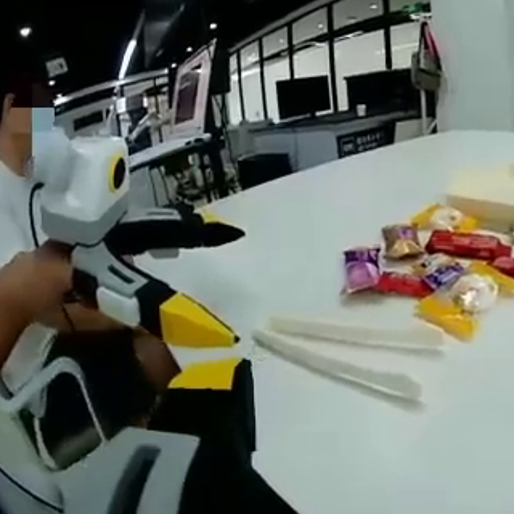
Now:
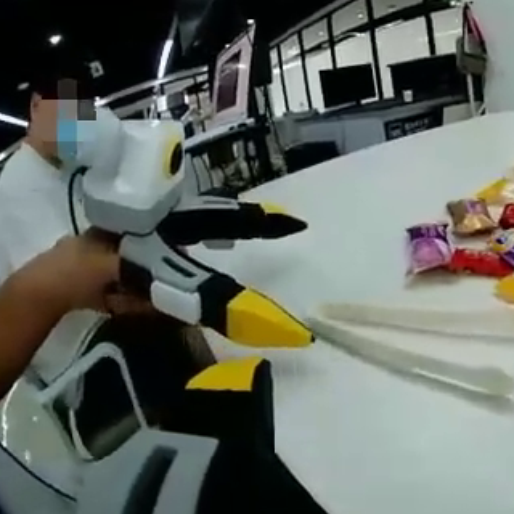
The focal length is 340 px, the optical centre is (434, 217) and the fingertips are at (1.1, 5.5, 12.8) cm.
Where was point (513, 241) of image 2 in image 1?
[435, 266]
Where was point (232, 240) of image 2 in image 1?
[176, 249]
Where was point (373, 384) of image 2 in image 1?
[306, 386]
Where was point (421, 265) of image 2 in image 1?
[353, 286]
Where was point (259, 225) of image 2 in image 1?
[200, 234]
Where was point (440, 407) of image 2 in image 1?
[360, 405]
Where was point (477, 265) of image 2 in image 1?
[401, 287]
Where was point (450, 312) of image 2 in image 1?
[376, 328]
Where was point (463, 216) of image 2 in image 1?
[394, 241]
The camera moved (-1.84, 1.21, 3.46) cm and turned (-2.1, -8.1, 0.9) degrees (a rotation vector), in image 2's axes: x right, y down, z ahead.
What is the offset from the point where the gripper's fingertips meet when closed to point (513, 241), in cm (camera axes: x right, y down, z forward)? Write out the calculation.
Same point in image 1: (435, 266)
Lens distortion: small
Corrected for the turn = (435, 266) rotated by (2.1, 8.1, -0.9) degrees = (484, 253)
Shift in x = 484 - 513 = -29 px
Pixels from centre = 484 - 434 = 50 px
Depth = (focal length * move right - pixels from centre * move ahead) / shift = (340 * (-1.84) - 50 * 3.46) / (-29) = (-625.6 - 173) / (-29) = -798.6 / (-29) = 27.5 cm
Right of the camera = (x - centre x) * depth / focal length = (513 - 434) * 27.5 / 340 = 6.4 cm
Down from the camera = (y - centre y) * depth / focal length = (241 - 217) * 27.5 / 340 = 1.9 cm
Offset = (right, down, depth) - fingertips = (6.4, 1.9, 27.5) - (1.1, 5.5, 12.8) = (5.3, -3.6, 14.7) cm
Between the fingers? no
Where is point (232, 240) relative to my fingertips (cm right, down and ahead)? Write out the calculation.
Same point in image 1: (176, 249)
Lens distortion: too large to triangulate
Depth by eye ≈ 25.6 cm
Right of the camera ≈ -17.5 cm
Down from the camera ≈ 1.9 cm
Offset = (right, down, depth) - fingertips = (-17.5, 1.9, 25.6) - (1.1, 5.5, 12.8) = (-18.6, -3.6, 12.8) cm
Between the fingers? no
